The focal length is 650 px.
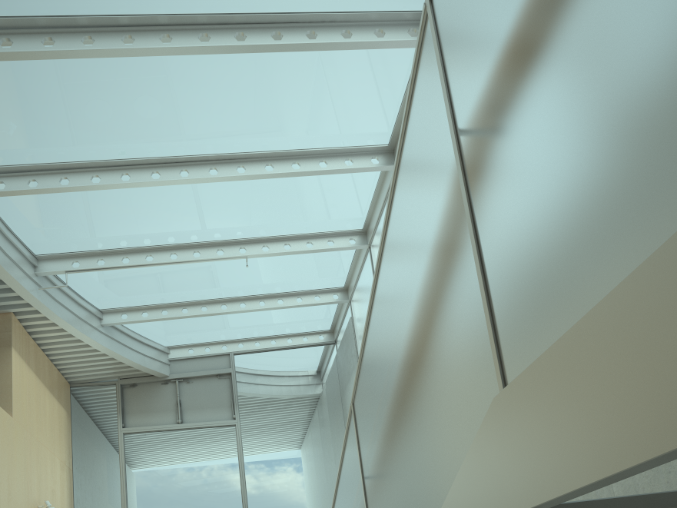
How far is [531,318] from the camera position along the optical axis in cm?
120

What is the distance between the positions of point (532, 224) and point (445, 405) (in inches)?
24.1

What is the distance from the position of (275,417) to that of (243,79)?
6385 mm

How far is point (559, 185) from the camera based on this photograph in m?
1.13

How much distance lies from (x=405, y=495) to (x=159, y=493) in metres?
9.58

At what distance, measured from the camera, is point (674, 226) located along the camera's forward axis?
84 cm

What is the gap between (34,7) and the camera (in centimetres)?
577

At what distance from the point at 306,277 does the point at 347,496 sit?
293 inches

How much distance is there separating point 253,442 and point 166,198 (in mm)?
4902

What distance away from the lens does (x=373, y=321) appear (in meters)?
2.43

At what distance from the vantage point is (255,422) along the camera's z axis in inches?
447

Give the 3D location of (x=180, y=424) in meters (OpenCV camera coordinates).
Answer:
(-2.77, 2.87, 11.12)

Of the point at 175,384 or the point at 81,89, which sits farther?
the point at 175,384

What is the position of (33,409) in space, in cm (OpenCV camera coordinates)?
(-421, 207, 888)

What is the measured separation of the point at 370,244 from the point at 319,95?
106 inches

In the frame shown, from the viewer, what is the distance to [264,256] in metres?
9.18

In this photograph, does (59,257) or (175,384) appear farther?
(175,384)

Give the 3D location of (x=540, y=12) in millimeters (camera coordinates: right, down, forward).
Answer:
(332, -376, 1226)

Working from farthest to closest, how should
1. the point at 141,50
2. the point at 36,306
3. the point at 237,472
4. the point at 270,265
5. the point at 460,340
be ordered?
the point at 237,472
the point at 270,265
the point at 36,306
the point at 141,50
the point at 460,340

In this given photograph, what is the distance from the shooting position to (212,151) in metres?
7.54

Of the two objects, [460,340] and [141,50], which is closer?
[460,340]

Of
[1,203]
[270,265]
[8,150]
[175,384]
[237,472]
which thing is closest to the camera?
[8,150]

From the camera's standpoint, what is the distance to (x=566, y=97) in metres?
1.12
